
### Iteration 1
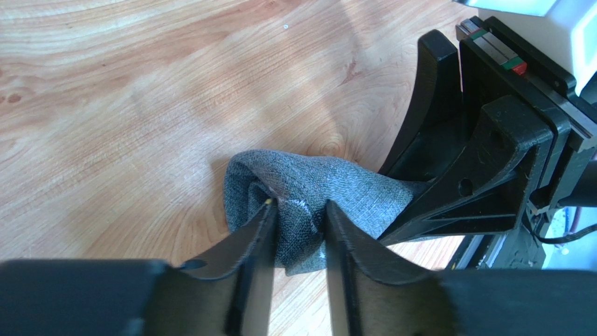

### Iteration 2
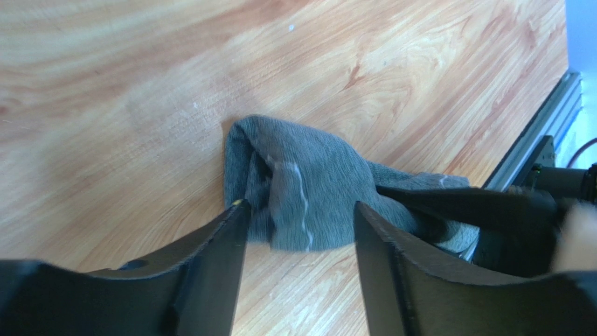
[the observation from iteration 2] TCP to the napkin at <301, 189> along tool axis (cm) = 1
